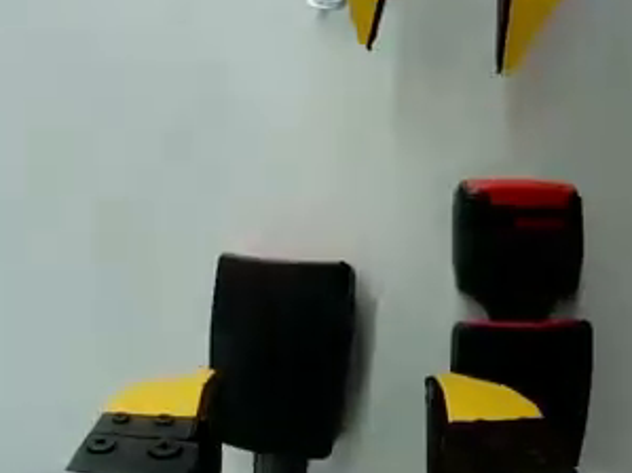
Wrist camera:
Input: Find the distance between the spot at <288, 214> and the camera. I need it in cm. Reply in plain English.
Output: Maybe 19.3 centimeters.
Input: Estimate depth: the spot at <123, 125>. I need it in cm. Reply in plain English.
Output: Approximately 21.8 centimeters.
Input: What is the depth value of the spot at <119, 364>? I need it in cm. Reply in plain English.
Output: Roughly 18.6 centimeters.
